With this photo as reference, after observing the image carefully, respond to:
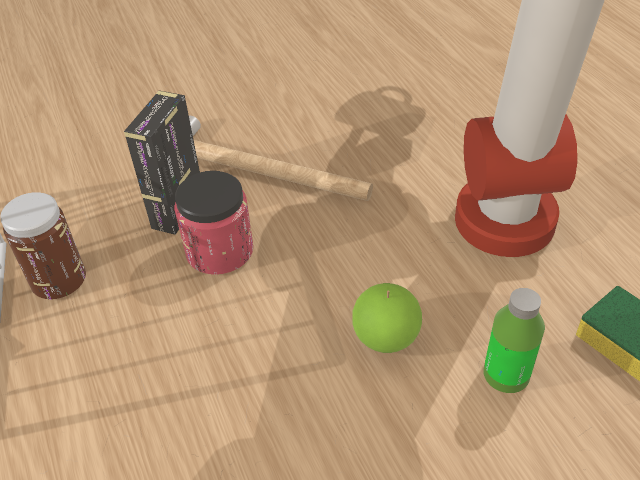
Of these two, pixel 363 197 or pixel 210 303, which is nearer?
pixel 210 303

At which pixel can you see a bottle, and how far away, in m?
(514, 342), 0.752 m

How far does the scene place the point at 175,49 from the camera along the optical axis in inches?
52.09

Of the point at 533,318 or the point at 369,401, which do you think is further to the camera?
the point at 369,401

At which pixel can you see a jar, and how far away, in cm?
(43, 245), 86.1 cm

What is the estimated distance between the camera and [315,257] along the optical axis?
0.965 meters

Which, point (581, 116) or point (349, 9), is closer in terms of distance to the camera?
point (581, 116)

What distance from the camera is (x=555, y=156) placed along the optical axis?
34.10 inches

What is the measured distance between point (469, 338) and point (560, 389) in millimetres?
114

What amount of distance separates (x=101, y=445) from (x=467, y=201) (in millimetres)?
535

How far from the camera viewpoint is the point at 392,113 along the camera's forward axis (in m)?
1.171

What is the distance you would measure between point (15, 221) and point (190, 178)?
0.207 m

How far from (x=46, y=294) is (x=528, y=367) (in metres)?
0.574

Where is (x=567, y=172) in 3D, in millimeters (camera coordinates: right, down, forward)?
(290, -79, 876)

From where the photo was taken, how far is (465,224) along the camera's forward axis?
95.7 centimetres

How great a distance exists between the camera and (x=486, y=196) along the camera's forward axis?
892mm

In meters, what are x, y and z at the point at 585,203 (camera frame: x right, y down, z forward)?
(0.361, -0.050, 1.016)

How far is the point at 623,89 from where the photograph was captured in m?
1.193

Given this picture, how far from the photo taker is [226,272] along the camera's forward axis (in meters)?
0.943
